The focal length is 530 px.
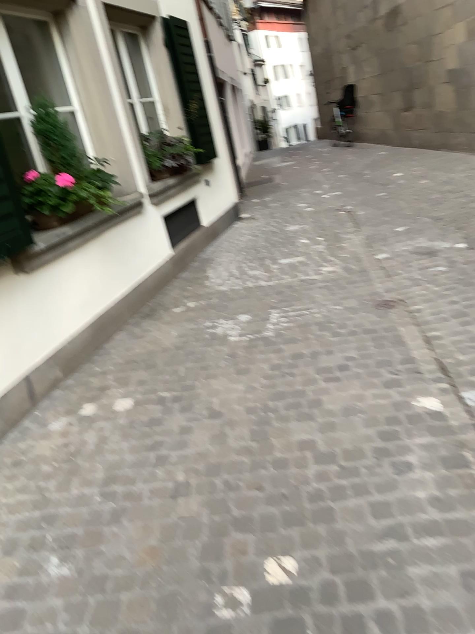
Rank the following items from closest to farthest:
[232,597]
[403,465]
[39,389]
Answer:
1. [232,597]
2. [403,465]
3. [39,389]

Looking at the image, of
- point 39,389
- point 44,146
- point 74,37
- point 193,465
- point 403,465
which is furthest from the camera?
point 74,37

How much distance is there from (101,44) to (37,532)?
3.67m

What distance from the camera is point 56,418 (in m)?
2.91

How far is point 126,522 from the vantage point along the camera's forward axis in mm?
2049

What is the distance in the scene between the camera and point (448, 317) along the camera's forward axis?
3.28 m

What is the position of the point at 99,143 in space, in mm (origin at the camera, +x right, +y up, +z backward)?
(-1167, 1435, -4402)

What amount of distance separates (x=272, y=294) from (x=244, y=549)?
8.51 ft

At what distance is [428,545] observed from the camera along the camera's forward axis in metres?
1.73

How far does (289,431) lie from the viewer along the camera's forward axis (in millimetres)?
2447

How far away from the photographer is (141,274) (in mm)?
4520

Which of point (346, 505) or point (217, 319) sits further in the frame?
point (217, 319)

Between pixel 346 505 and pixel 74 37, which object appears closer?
pixel 346 505

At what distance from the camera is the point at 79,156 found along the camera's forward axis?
366cm

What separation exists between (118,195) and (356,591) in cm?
366

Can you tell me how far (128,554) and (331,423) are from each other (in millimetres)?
1057

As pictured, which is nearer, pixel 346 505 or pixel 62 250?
pixel 346 505

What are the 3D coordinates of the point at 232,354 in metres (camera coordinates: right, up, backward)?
(-0.04, -0.24, -3.30)

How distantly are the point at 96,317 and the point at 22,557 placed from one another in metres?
2.04

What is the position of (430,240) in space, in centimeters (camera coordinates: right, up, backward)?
(175, 68, -478)

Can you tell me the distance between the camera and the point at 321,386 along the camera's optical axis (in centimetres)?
277

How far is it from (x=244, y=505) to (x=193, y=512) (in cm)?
20

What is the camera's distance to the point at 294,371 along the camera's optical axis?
2.96 m
